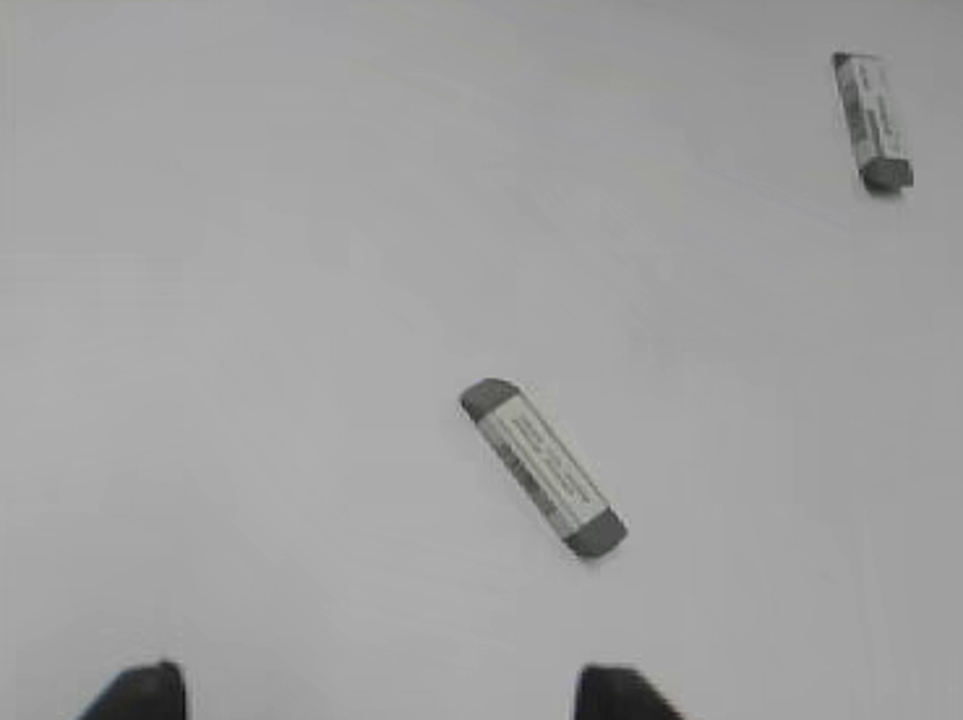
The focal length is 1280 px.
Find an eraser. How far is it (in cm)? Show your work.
Pixel: (515, 429)
Opposite edges: (481, 383), (609, 551)
Apparent size = √((609 − 481)² + (551 − 383)²) = 211 px
Physical size ≈ 6.4 cm
Depth = focal length × physical size ÷ apparent size = 1280 × 6.4 ÷ 211 = 38.8 cm
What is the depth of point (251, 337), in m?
0.39
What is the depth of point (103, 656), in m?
0.34
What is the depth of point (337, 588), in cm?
36.6
